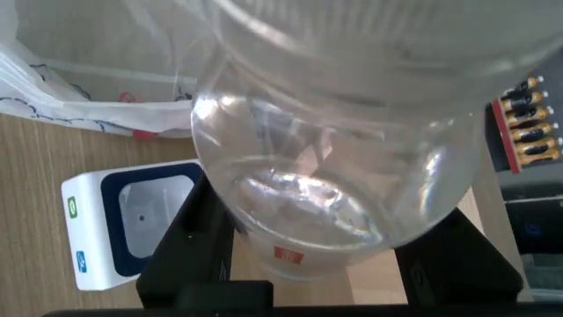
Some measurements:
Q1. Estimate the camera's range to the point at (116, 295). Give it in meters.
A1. I'd say 0.269 m.

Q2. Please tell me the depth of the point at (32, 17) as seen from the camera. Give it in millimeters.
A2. Estimated at 249 mm.

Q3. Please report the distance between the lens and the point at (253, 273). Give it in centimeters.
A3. About 36.2 cm from the camera.

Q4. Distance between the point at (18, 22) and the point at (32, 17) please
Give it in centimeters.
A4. They're about 1.4 cm apart.

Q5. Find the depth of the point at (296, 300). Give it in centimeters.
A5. 41.2 cm from the camera.

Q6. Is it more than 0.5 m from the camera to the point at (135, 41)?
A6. no

